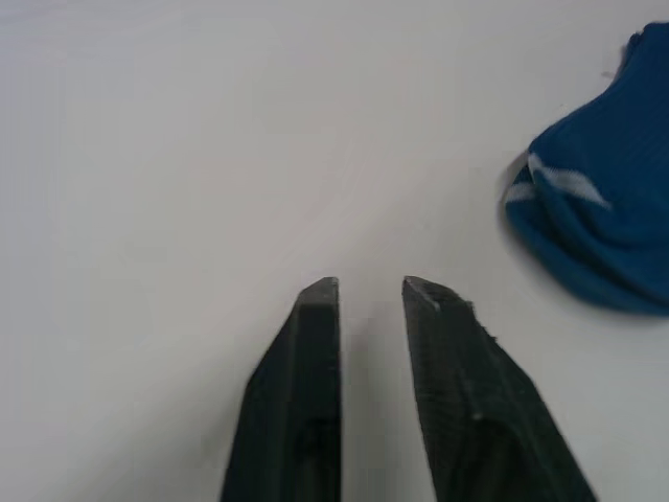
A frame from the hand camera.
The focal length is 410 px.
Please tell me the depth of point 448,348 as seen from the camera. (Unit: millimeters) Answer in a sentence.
From where the picture was taken, point 448,348 is about 67 mm away.
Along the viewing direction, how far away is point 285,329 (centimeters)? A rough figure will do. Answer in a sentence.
In this image, the depth of point 285,329 is roughly 7 cm.
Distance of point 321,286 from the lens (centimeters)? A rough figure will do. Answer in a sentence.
The camera is separated from point 321,286 by 9 cm.
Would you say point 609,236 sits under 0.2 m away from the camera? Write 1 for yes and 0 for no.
1
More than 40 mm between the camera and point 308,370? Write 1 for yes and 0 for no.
1
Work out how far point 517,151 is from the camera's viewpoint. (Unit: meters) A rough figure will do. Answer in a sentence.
The distance from the camera to point 517,151 is 0.18 m.
